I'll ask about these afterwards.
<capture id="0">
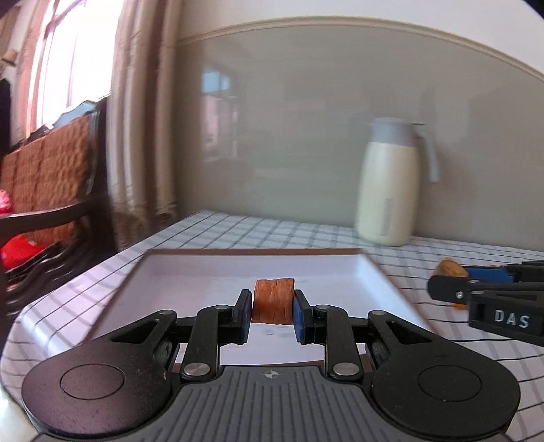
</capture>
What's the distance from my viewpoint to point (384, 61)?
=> Point (384, 61) has a depth from the camera of 0.482 m.
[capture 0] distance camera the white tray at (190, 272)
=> The distance between the camera and the white tray at (190, 272) comes out to 0.369 m.
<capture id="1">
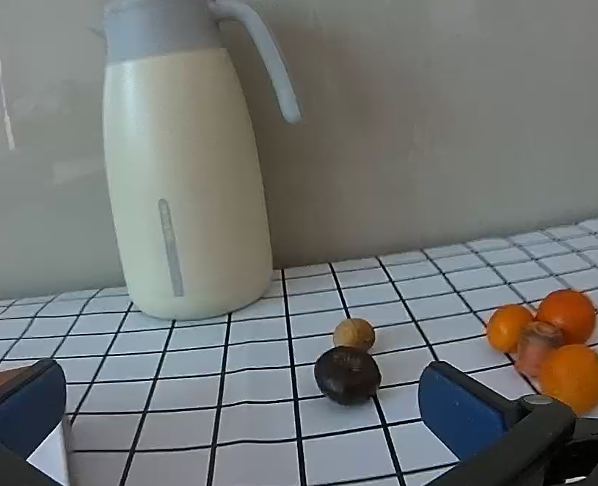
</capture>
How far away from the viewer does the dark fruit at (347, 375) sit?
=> From the lens, the dark fruit at (347, 375) is about 0.311 m away.
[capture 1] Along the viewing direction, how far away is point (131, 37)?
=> From the look of it, point (131, 37) is 0.398 m from the camera.
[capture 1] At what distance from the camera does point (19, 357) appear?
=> The camera depth at point (19, 357) is 0.405 m.
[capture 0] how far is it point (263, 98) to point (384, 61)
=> The actual distance between point (263, 98) and point (384, 61) is close to 0.336 m.
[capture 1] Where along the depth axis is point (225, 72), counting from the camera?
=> Point (225, 72) is at a depth of 0.428 m.
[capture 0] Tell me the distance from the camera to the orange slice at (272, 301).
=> The camera depth at the orange slice at (272, 301) is 0.131 m.
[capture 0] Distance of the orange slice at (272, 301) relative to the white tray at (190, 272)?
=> In the real scene, the white tray at (190, 272) and the orange slice at (272, 301) are separated by 0.269 m, point to point.
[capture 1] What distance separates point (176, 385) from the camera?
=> Point (176, 385) sits 0.356 m from the camera.
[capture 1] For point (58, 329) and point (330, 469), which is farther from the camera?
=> Between point (58, 329) and point (330, 469), the more distant from the lens is point (58, 329).
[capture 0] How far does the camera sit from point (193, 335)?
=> The estimated depth of point (193, 335) from the camera is 0.079 m.
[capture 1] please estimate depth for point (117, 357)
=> Point (117, 357) sits 0.399 m from the camera.
